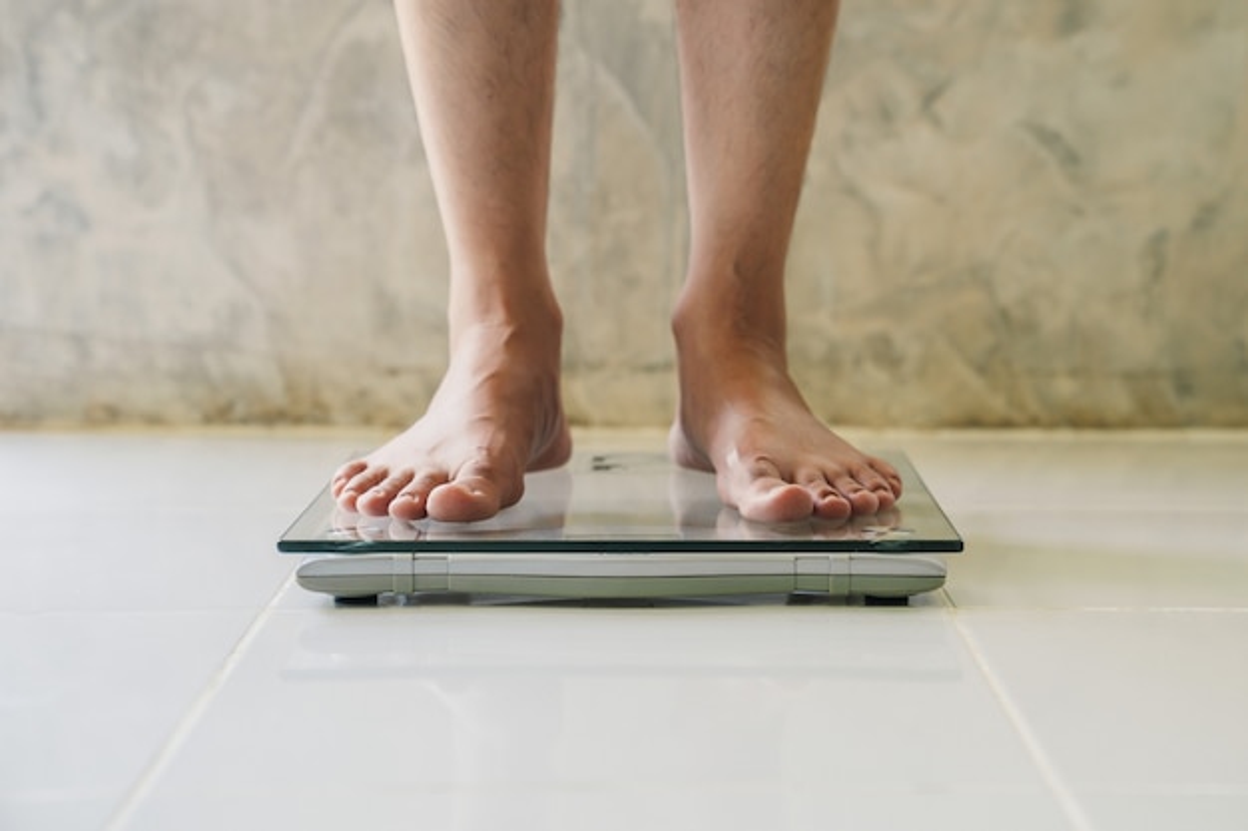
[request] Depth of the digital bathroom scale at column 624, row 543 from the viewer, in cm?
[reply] 97.5 cm
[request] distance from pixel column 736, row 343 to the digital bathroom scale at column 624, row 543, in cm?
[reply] 20.3 cm
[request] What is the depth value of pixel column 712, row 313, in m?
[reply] 1.151 m
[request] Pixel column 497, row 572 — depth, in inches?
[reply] 38.3 in
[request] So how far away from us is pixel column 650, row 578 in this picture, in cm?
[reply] 97.0 cm
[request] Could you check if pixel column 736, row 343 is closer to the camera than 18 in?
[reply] no
